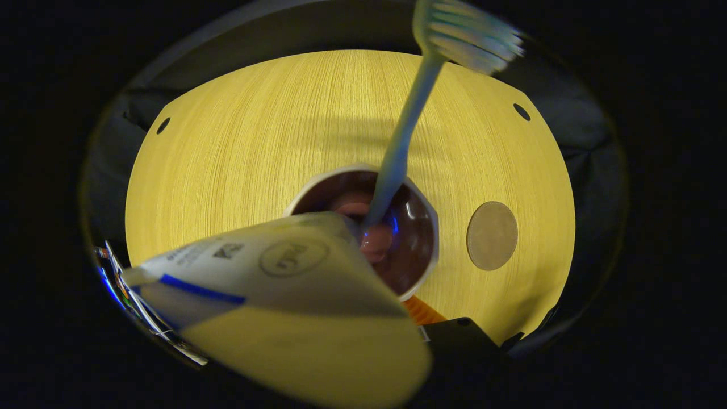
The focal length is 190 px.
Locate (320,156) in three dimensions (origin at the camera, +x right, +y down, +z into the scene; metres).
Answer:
(-0.068, -0.096, 0.275)

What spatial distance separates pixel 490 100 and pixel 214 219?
0.75 meters

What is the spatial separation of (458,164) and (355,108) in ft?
0.74

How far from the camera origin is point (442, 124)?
0.995ft

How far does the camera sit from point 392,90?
30.6 cm

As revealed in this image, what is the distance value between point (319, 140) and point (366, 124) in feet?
0.29

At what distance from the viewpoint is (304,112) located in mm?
282

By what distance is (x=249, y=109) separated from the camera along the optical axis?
0.27 metres

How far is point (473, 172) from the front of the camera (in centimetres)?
29.6

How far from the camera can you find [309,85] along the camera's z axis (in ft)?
0.95

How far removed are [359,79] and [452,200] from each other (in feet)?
1.13

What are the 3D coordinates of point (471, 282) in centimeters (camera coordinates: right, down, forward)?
(20.3, 15.6, 26.9)

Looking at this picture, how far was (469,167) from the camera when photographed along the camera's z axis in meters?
0.30

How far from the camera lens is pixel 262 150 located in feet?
0.87

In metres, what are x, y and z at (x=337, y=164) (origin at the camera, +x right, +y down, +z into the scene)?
(-0.040, -0.080, 0.276)

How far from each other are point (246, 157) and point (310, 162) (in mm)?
124

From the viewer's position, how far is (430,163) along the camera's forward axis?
0.29 meters

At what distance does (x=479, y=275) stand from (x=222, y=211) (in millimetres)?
485
